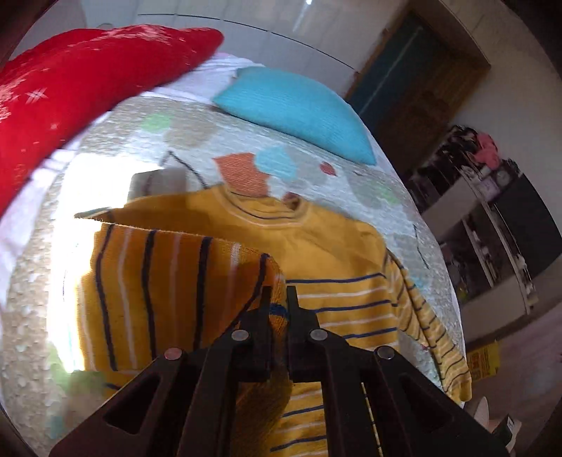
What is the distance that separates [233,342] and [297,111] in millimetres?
481

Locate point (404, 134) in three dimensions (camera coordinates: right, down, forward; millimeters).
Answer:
(1638, -1322, 2245)

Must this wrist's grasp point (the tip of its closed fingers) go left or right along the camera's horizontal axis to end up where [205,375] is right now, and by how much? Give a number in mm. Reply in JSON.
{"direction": "left", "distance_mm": 22}

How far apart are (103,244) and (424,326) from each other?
1.546 feet

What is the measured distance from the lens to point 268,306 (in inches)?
3.66

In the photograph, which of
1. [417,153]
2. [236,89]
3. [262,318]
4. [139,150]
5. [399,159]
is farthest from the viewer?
[399,159]

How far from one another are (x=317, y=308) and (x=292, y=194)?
7.90 inches

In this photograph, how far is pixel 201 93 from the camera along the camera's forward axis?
503mm

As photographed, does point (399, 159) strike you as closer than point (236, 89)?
No

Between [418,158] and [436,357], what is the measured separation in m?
2.480

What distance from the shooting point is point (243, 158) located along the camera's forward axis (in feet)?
1.233

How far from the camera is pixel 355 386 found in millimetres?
47

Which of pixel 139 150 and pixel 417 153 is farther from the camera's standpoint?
pixel 417 153

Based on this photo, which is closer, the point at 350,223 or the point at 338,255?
the point at 338,255

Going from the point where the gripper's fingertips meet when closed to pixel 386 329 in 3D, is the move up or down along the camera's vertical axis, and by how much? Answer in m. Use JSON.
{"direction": "down", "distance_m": 0.095}

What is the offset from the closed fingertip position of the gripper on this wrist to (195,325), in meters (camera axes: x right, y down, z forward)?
(-0.067, 0.038, 0.023)

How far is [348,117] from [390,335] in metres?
0.497

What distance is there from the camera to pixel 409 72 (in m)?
1.982

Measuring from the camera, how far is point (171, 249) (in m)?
0.139

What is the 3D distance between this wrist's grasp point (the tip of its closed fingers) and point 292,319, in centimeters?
4.6

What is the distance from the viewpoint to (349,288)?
0.286 metres

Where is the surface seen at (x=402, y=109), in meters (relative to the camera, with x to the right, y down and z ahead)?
(1.722, -1.761, 2.281)

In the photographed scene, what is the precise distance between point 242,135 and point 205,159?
0.365ft

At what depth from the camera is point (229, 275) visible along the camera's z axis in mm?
146

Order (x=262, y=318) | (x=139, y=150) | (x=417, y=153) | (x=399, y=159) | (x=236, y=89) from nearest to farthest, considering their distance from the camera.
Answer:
(x=262, y=318), (x=139, y=150), (x=236, y=89), (x=417, y=153), (x=399, y=159)

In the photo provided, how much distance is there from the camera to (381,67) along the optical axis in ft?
6.560

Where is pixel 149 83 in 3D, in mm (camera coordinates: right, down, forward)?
(-336, -396, 382)
